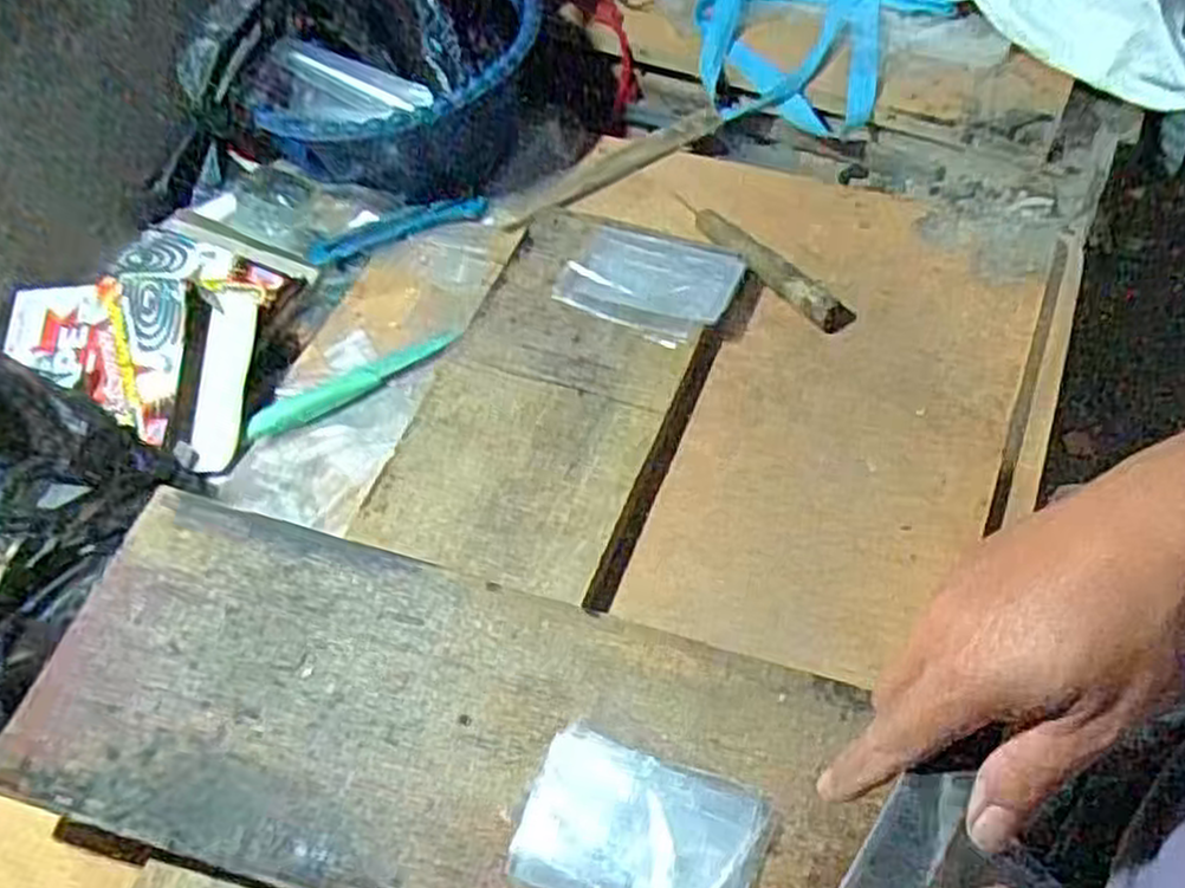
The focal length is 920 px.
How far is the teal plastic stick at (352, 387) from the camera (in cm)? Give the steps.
Opposite edges: (245, 429), (456, 339)
Real size ≈ 16.2 cm
Apparent size = √((456 - 245)² + (429 - 339)²) = 229 px
Depth = focal length × real size / apparent size = 920 × 16.2 / 229 = 65.1 cm
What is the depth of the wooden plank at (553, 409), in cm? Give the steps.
Opposite edges: (598, 222), (418, 558)
Real size ≈ 26.3 cm
Apparent size = √((598 - 418)² + (558 - 222)²) = 381 px
Depth = focal length × real size / apparent size = 920 × 26.3 / 381 = 63.5 cm
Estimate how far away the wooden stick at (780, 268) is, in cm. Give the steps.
Opposite edges: (695, 209), (846, 327)
Real size ≈ 14.2 cm
Apparent size = √((846 - 695)² + (327 - 209)²) = 192 px
Depth = focal length × real size / apparent size = 920 × 14.2 / 192 = 68.0 cm
